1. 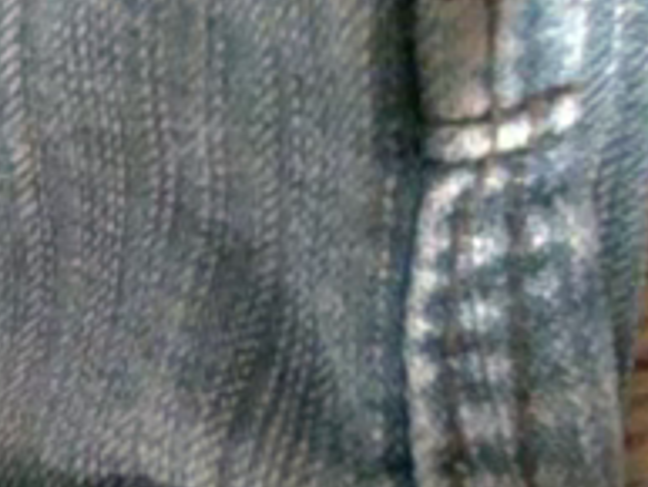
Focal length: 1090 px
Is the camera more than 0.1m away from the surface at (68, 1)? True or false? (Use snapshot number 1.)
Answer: false
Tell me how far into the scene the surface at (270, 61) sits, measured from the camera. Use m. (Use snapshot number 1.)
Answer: roughly 0.08m
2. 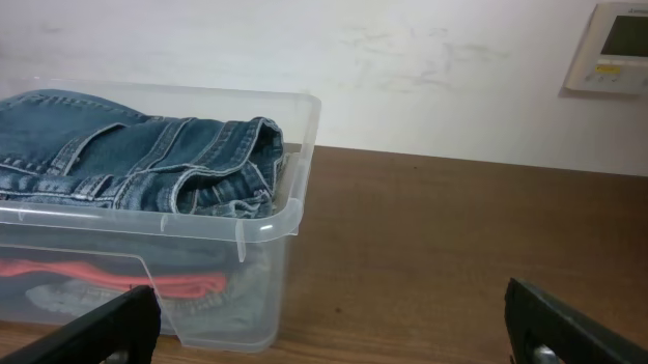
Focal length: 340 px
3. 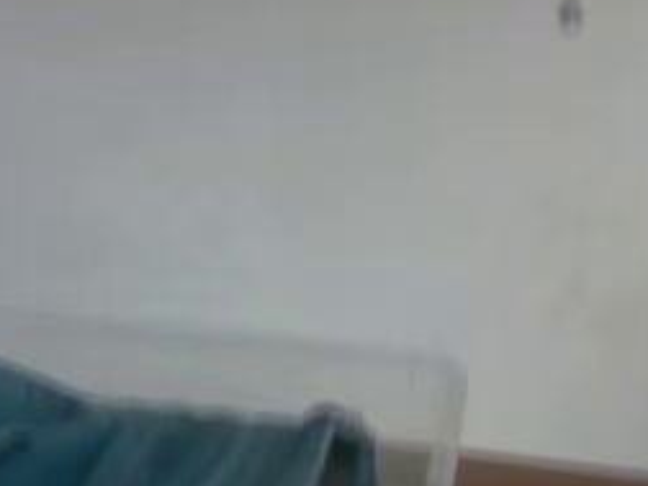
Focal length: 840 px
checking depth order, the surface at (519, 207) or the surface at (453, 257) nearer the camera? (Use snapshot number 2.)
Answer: the surface at (453, 257)
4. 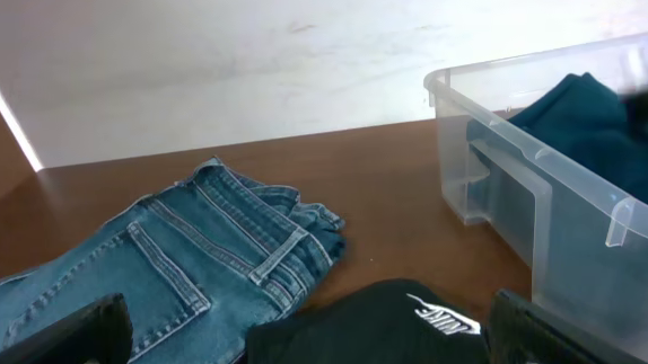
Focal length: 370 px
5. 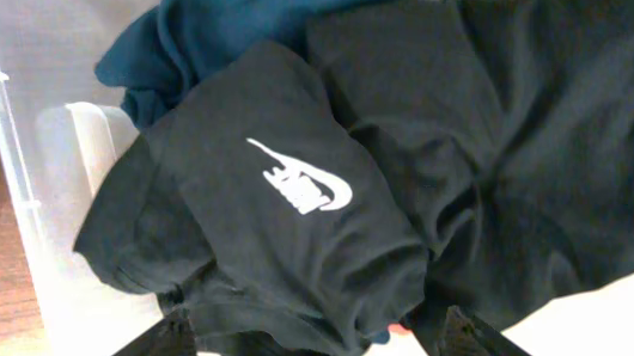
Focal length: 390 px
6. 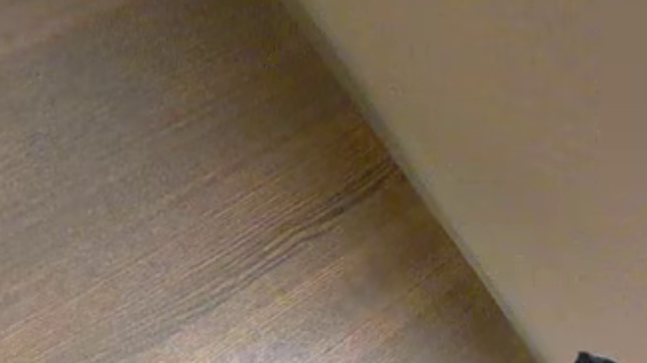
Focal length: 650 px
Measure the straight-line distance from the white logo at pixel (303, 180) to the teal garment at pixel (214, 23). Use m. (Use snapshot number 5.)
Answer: roughly 0.12m
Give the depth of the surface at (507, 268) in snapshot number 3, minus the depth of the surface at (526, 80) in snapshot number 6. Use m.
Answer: 0.11m
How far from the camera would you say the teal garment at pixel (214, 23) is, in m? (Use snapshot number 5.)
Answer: roughly 0.22m
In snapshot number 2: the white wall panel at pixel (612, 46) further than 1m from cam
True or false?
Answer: false
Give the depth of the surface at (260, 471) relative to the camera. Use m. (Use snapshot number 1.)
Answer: roughly 0.08m
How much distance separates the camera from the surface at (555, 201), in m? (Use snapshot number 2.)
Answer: roughly 0.51m
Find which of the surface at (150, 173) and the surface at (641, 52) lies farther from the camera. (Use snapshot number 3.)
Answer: the surface at (150, 173)
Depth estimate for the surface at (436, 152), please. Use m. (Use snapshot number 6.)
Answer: roughly 0.61m
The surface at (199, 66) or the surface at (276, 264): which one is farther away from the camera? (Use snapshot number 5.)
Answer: the surface at (199, 66)
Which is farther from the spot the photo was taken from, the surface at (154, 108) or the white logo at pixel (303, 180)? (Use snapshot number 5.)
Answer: the surface at (154, 108)
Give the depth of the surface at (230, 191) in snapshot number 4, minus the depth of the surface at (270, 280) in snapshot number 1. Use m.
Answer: 0.31m
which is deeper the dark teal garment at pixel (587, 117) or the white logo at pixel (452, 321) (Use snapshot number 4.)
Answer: the dark teal garment
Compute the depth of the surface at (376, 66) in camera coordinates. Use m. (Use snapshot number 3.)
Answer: roughly 0.61m
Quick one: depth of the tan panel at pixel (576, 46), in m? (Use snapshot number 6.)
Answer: roughly 0.46m
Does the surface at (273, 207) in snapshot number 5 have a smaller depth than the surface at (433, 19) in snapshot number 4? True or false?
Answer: true
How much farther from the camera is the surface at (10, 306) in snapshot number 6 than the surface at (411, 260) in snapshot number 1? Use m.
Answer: 0.39m
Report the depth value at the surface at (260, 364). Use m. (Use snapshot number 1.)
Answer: roughly 0.08m
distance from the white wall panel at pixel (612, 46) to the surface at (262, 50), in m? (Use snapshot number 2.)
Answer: roughly 0.54m
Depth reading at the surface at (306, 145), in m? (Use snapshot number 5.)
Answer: roughly 0.17m
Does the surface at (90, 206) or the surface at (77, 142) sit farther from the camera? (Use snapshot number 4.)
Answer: the surface at (77, 142)
